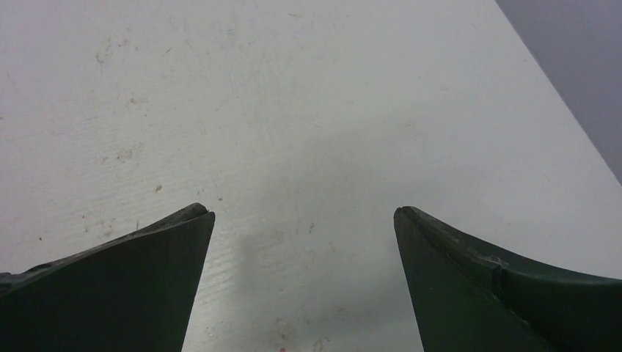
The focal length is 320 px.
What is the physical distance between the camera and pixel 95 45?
251 millimetres

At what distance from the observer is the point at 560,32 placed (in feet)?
0.881

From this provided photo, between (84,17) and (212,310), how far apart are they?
25.8cm

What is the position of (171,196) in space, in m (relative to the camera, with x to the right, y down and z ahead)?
(-0.090, 0.014, 0.209)

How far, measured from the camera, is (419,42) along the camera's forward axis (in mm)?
262

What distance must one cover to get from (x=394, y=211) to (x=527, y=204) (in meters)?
0.093

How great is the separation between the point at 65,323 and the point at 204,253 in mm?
80

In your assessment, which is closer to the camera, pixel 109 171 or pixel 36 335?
pixel 36 335

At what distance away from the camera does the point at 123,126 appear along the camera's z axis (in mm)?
226

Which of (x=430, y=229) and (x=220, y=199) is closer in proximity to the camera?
(x=430, y=229)

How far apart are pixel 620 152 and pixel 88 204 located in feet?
1.312

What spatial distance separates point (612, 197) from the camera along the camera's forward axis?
218 mm

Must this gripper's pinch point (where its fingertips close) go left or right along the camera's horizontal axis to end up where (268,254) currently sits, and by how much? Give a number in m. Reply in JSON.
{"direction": "left", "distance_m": 0.022}

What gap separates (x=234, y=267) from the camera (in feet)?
0.638

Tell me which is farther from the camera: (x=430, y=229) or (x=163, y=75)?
(x=163, y=75)

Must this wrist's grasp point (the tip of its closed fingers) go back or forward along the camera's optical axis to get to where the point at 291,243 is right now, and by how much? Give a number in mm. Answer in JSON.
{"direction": "forward", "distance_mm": 51}

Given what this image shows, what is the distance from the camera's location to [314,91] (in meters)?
0.241

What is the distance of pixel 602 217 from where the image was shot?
8.37 inches

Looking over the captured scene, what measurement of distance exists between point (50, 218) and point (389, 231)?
0.714 ft

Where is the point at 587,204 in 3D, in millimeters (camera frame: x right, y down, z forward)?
(191, 20, 215)

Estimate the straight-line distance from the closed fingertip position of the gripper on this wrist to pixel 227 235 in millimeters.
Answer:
74

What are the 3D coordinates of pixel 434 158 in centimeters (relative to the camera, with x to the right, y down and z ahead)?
(8.9, -1.2, 22.5)

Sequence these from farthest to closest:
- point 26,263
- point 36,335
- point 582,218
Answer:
1. point 582,218
2. point 26,263
3. point 36,335

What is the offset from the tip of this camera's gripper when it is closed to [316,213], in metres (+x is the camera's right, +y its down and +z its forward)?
(0.008, 0.006, 0.059)

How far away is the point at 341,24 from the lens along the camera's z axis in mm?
266

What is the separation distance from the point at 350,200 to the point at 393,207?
2.9cm

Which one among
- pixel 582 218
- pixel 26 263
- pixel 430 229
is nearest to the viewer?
pixel 430 229
